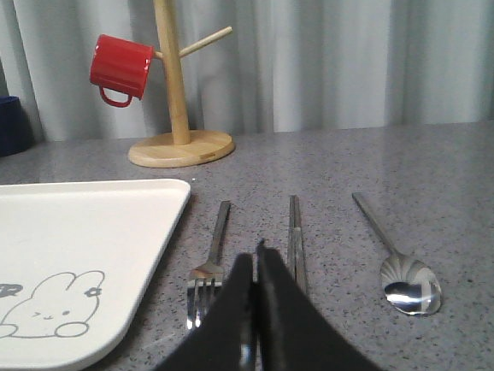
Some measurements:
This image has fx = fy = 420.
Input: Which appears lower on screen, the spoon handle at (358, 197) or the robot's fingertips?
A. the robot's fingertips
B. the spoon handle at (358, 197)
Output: A.
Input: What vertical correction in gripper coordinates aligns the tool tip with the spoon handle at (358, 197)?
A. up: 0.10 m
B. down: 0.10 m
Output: B.
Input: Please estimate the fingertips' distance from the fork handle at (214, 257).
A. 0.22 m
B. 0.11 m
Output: A.
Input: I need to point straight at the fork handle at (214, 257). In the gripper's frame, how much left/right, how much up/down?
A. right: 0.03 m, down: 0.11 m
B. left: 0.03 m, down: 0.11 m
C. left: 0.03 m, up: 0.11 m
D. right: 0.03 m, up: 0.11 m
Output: B.
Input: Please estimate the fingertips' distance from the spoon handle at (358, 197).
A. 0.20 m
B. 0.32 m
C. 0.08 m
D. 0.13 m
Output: B.
